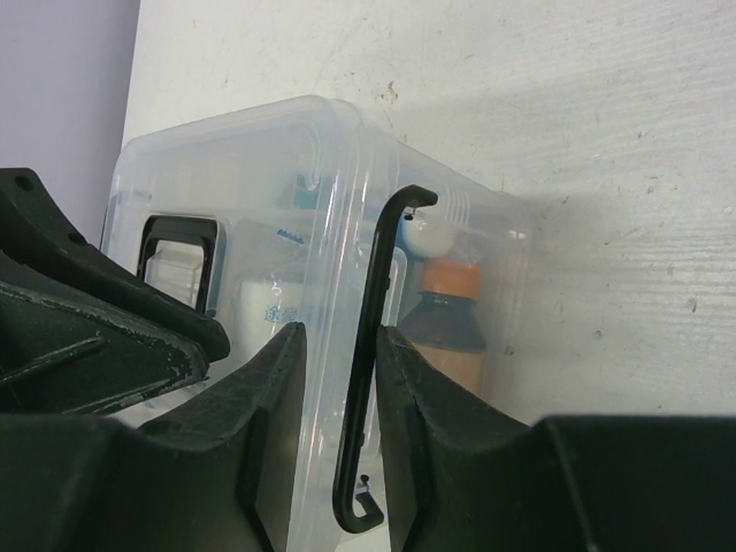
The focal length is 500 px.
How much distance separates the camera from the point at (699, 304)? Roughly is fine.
200 millimetres
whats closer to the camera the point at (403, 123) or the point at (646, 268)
the point at (646, 268)
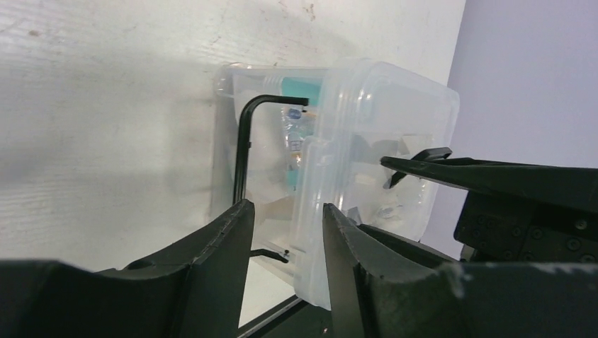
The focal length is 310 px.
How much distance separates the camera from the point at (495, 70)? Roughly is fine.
739 millimetres
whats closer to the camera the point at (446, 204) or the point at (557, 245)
the point at (557, 245)
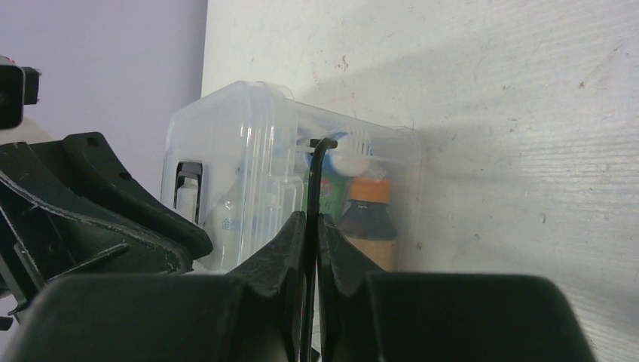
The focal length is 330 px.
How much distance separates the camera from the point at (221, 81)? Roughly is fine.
632 millimetres
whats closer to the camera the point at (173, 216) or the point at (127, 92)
the point at (173, 216)
